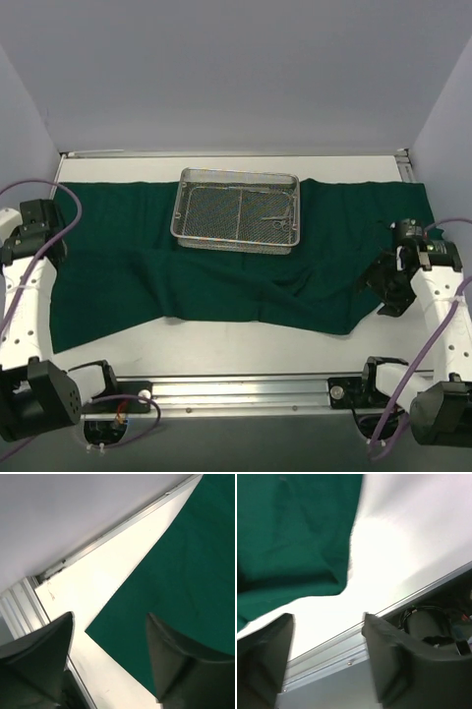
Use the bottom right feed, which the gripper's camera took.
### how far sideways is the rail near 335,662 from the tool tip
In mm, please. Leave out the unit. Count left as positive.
-16

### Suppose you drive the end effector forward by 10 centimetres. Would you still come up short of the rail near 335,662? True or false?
false

